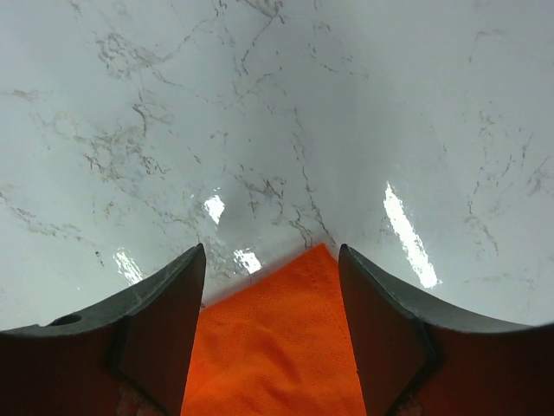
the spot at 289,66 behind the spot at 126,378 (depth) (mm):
68
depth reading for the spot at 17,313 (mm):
199
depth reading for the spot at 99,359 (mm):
61
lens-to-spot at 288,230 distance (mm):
161
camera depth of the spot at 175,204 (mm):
165
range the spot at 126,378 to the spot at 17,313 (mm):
178
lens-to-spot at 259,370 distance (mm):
184
